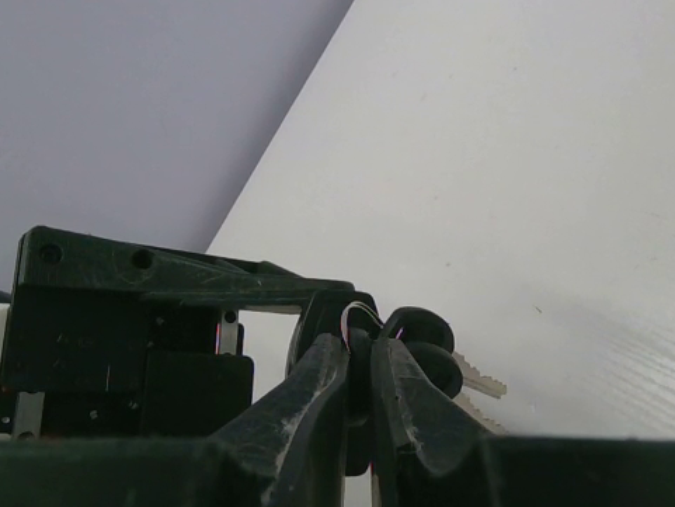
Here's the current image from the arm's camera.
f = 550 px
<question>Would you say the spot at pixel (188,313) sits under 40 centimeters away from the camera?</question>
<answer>Yep.</answer>
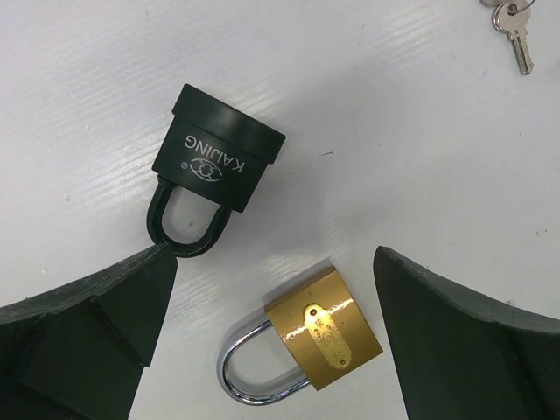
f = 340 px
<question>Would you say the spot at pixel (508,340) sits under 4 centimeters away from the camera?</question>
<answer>Nope.</answer>
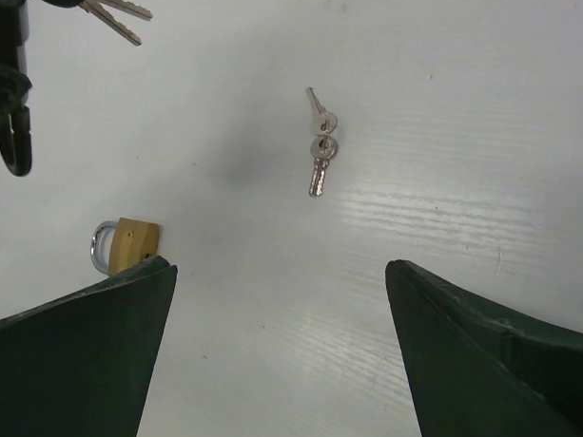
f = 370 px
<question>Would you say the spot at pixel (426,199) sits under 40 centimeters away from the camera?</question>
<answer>Yep.</answer>
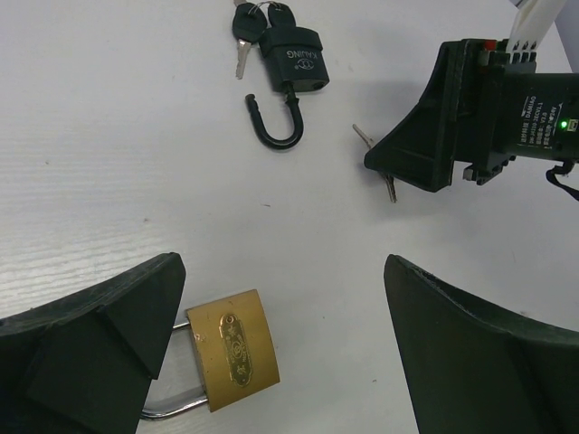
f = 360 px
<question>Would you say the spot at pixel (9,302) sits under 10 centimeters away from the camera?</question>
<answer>Nope.</answer>
